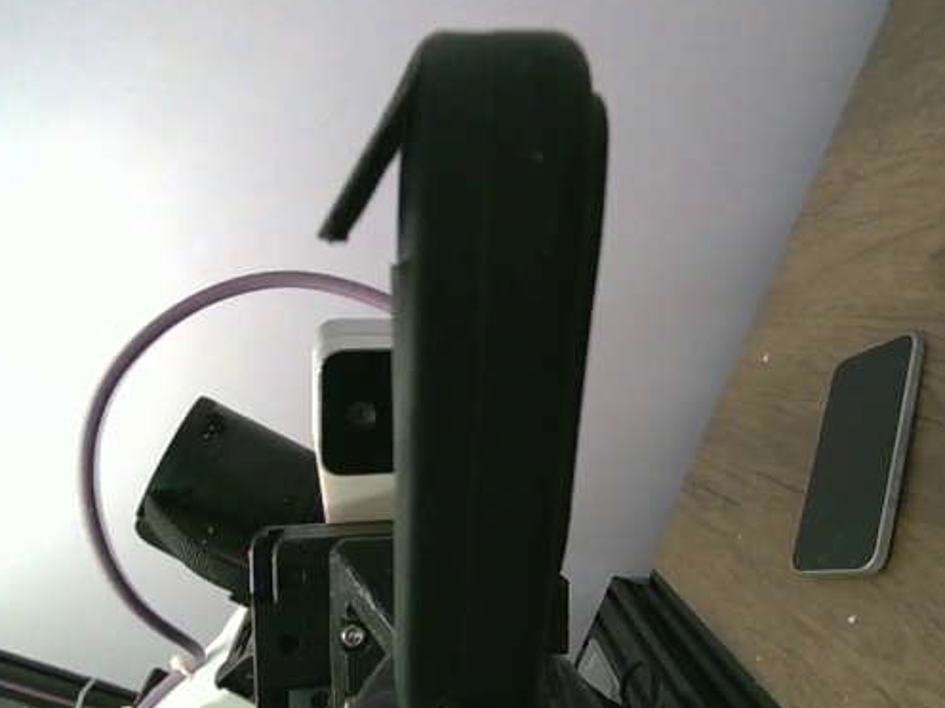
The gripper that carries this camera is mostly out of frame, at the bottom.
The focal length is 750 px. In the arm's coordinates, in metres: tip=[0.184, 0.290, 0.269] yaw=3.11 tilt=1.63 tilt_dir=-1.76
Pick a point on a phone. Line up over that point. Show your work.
Phone: pixel (844, 531)
Spot straight below the gripper: right of the picture
Error right in the picture ≈ -0.019 m
Error up in the picture ≈ 0.311 m
Picture right, in the arm's axes = (cos(yaw), sin(yaw)) = (cos(3.11), sin(3.11)) = (-1.000, 0.032)
Picture up, in the arm's axes = (-sin(yaw), cos(yaw)) = (-0.032, -1.000)
Move = error right · picture right + error up · picture up = -0.019 · (-1.000, 0.032) + 0.311 · (-0.032, -1.000) = (0.009, -0.312) m
Target = tip + move = (0.184, 0.290) + (0.009, -0.312) = (0.193, -0.022) m
Length of the move = √(0.009² + (-0.312)²) = 0.312 m
Lined up to begin with (within 0.02 m)? 0.312 ≥ 0.02, so no
